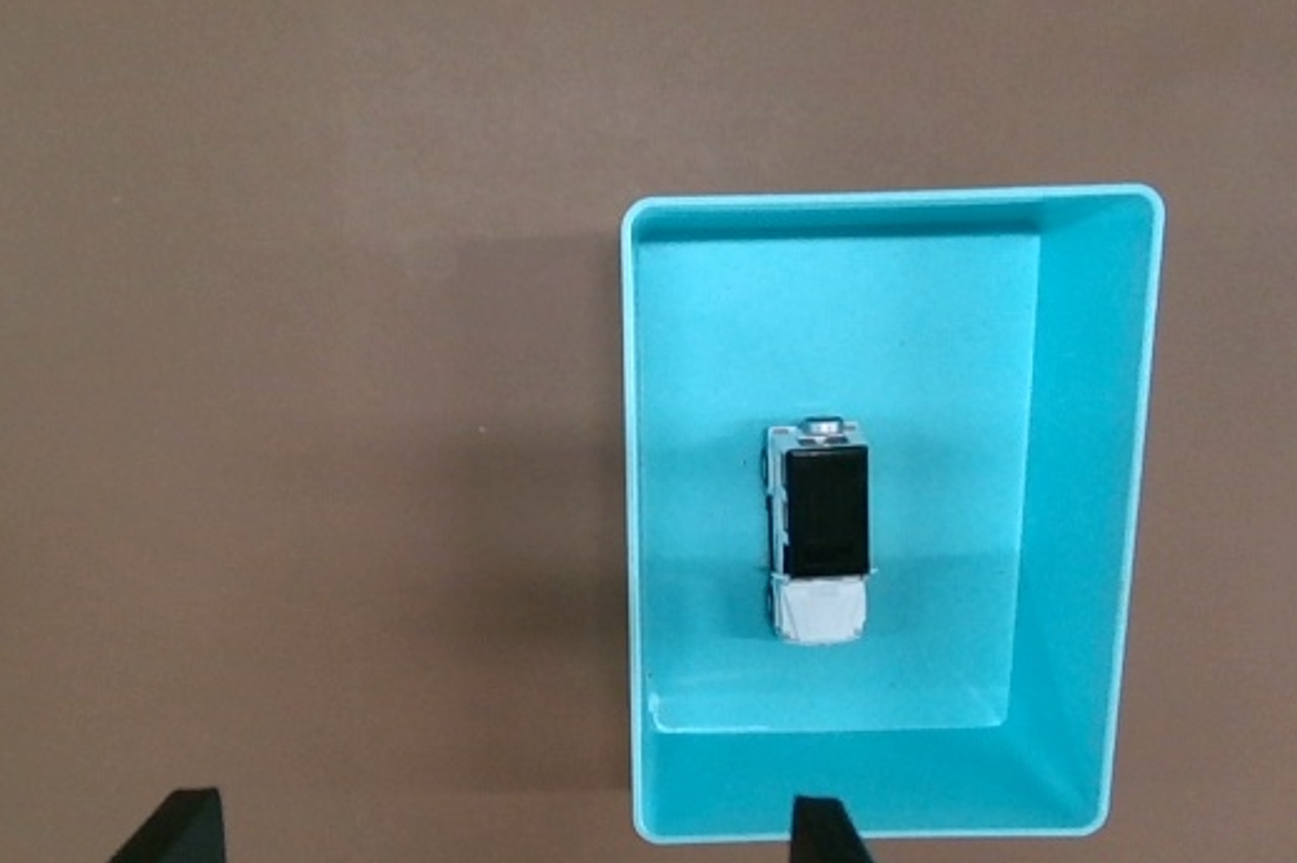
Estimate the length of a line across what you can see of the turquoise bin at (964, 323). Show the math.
Physical size ≈ 25.8 cm
Opposite edges: (629, 518), (1136, 509)
Size in pixels = sqrt((1136 - 629)^2 + (518 - 509)^2) = 507 px
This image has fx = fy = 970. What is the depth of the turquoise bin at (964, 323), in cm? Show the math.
Distance = focal length * physical size / size in pixels = 970 * 25.8 / 507 = 49.4 cm
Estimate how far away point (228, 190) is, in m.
0.53
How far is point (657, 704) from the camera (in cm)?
58.5
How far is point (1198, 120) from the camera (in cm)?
51.0
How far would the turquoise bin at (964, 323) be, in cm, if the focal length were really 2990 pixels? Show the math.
Distance = focal length * physical size / size in pixels = 2990 * 25.8 / 507 = 152.2 cm
